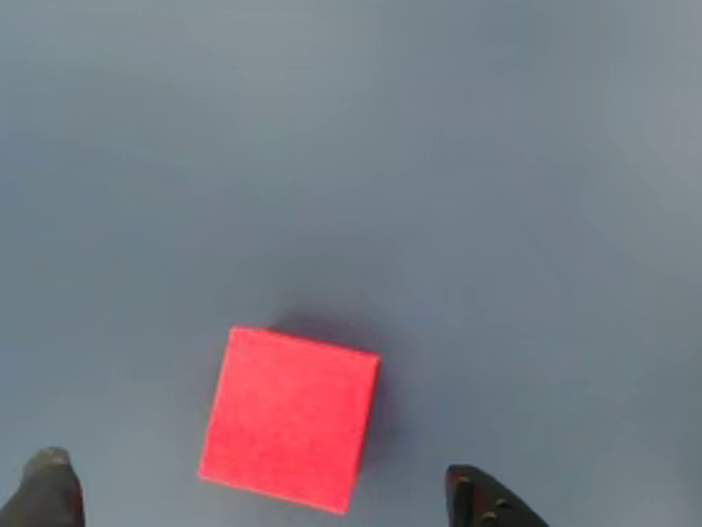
Input: is the spot at pixel (575, 407) further away than 43 cm from cam
Output: no
Input: camera to the spot at pixel (409, 350) distance pls
Reply in plain English.
Output: Looking through the camera, the spot at pixel (409, 350) is about 17.7 cm away.
Input: What distance separates the spot at pixel (48, 307) from the camera? Reply in plain English.
Output: From the lens, the spot at pixel (48, 307) is about 18.1 cm away.
Input: I want to know how far the spot at pixel (552, 473) is from the camera. Reply in plain English.
Output: The spot at pixel (552, 473) has a depth from the camera of 17.3 cm.
Input: How far is the spot at pixel (199, 493) from where the picture was taken? Reply in plain English.
Output: The distance from the camera to the spot at pixel (199, 493) is 17.4 cm.
Input: Estimate how far from the lens the spot at pixel (279, 297) is. Reply in plain English.
Output: The distance between the lens and the spot at pixel (279, 297) is 18.0 cm.
